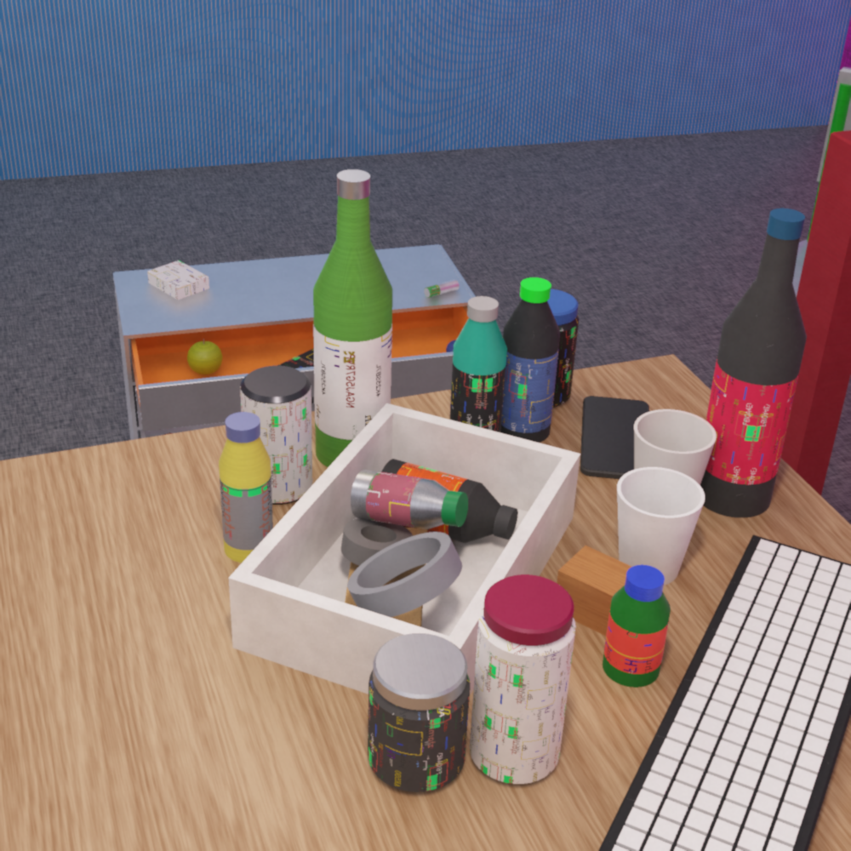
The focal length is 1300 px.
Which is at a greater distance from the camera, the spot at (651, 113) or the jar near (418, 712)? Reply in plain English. the spot at (651, 113)
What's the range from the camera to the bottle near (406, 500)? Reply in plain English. Close to 1118 mm.
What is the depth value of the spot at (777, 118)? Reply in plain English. Looks like 4902 mm.
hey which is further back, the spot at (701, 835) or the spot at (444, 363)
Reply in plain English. The spot at (444, 363) is more distant.
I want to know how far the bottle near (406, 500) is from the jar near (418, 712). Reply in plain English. Around 248 mm.
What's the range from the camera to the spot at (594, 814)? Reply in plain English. Roughly 946 mm.
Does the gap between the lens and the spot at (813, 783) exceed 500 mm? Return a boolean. true
